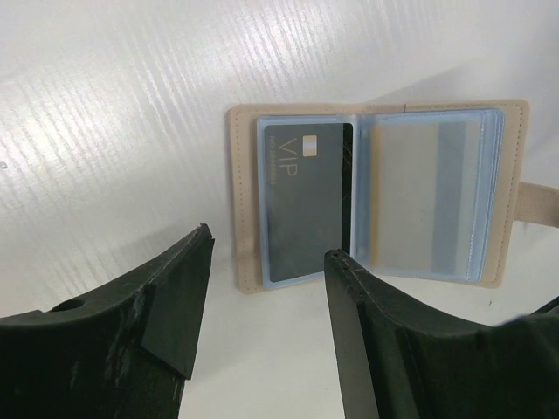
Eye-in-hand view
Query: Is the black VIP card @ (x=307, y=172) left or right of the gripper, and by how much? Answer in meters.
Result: Right: 0.020 meters.
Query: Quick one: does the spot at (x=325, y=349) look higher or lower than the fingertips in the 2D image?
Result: Lower.
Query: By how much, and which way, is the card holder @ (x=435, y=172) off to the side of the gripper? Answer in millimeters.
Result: Right: 88 millimeters.
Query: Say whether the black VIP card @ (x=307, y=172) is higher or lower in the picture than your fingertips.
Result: Higher.
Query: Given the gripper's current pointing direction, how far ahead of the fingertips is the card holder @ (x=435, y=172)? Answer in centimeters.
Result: 5.1 centimeters.
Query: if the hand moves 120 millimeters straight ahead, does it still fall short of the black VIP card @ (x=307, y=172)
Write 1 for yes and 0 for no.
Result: 0
